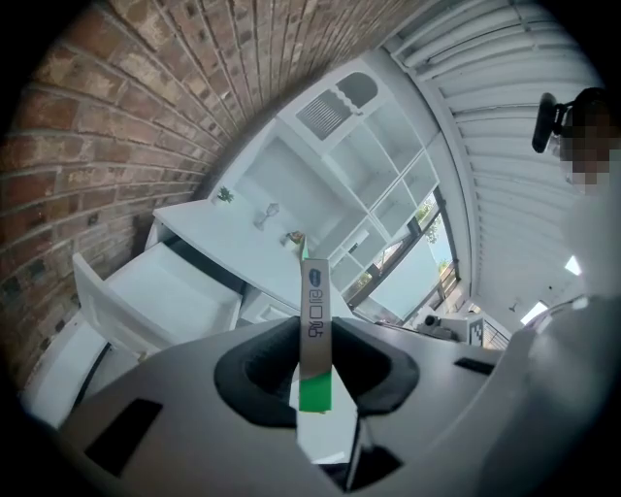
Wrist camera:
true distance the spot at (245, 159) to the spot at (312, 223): 608mm
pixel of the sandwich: not found
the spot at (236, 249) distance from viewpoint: 472mm
